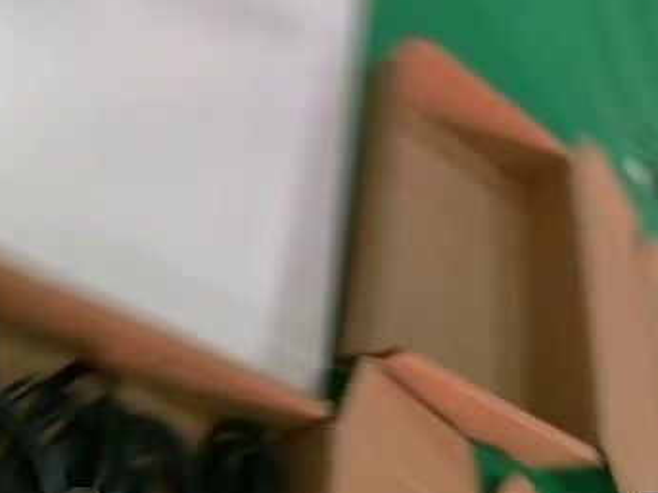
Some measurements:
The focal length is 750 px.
How far from the camera would you say the point at (321, 338) is? 16.7 in
How far from the camera would you say the empty box @ (474, 261) is? 21.7 in
How far from the camera would you say the point at (171, 411) is? 13.1 in
How far from the camera would you say the point at (16, 348) is? 11.7 in
How far from the camera would you say the point at (628, 112) is? 33.3 in
How far from the camera would you say the point at (81, 104) is? 14.7 in
Give me the direct distance from the point at (81, 104) to the empty box @ (474, 261). 11.9 in
